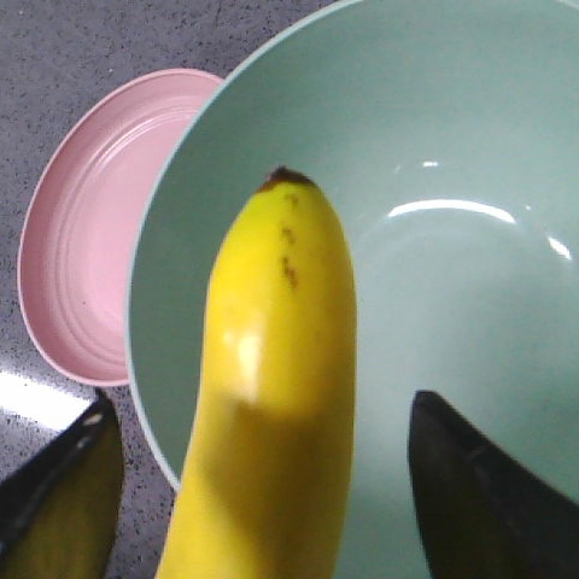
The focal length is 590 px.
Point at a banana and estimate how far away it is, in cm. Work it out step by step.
Pixel: (258, 509)
Opposite edges: (202, 369), (354, 397)
Apparent span = √((354 - 202)² + (397 - 369)²) = 155 px
Actual span ≈ 2.9 cm
Distance = focal length · actual span / apparent span = 590 · 2.9 / 155 = 11.0 cm
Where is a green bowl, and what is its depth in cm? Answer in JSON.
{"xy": [462, 129], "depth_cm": 24.5}
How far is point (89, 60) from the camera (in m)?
0.480
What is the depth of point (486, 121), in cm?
23.4
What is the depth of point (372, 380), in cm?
27.3
